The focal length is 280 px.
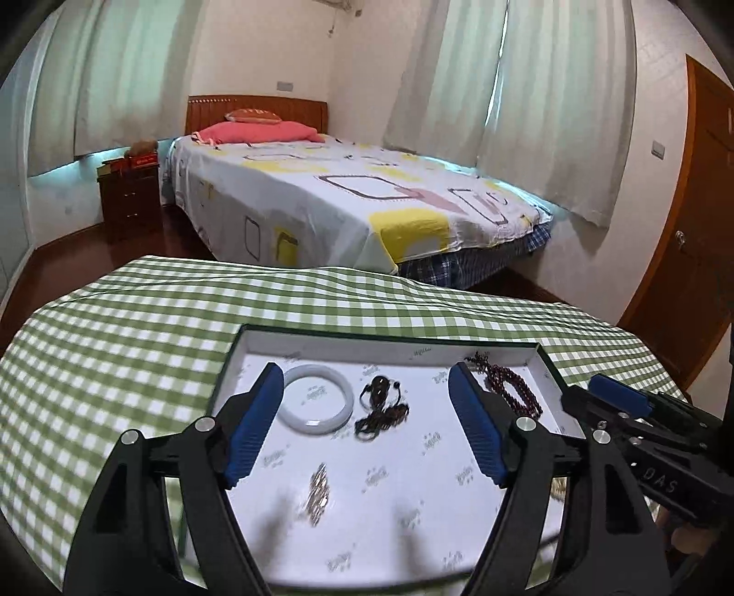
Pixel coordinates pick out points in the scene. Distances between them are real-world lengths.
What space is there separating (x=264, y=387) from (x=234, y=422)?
0.023m

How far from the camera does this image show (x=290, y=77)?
1.928m

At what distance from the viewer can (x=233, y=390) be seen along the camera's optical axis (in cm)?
21.5

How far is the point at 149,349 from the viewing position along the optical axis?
22.8cm

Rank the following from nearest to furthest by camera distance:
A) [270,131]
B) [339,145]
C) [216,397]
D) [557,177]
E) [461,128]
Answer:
[216,397] → [557,177] → [461,128] → [270,131] → [339,145]

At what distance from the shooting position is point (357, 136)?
2.201 metres

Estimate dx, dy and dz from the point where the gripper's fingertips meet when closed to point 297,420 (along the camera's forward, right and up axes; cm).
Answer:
(7.7, -5.5, -6.5)

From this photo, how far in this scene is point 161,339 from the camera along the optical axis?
9.58 inches

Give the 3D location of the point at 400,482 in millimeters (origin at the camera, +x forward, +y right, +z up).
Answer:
(177, 25, -138)

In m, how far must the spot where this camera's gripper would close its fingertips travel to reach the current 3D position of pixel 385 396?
0.121

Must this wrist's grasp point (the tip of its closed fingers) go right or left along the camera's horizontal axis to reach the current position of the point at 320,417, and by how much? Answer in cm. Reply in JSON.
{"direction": "left", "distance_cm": 3.8}

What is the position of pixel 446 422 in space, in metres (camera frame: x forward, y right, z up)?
(0.228, 0.071, -0.113)

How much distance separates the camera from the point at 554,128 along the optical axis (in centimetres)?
108.5

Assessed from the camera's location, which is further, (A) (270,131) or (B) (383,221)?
(A) (270,131)

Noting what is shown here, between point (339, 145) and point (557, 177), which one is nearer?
point (557, 177)

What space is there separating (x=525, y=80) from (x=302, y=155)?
1.365m

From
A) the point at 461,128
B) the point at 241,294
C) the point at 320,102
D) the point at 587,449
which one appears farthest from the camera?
the point at 320,102

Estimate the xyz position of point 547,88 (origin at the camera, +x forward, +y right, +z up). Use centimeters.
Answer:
(101.1, 101.2, 116.6)

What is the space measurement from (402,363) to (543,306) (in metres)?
0.383

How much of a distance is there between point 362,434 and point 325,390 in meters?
0.053

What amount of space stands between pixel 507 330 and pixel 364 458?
0.860 ft

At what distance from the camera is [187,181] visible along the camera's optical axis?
1.159 meters

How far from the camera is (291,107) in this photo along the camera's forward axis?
2083mm

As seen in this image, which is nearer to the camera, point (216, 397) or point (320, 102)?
point (216, 397)

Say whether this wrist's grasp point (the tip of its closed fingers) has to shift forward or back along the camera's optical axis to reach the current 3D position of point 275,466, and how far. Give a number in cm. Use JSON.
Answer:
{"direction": "forward", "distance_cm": 4.1}

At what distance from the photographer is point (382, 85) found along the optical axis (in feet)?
6.057

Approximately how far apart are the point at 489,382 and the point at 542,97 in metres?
1.680
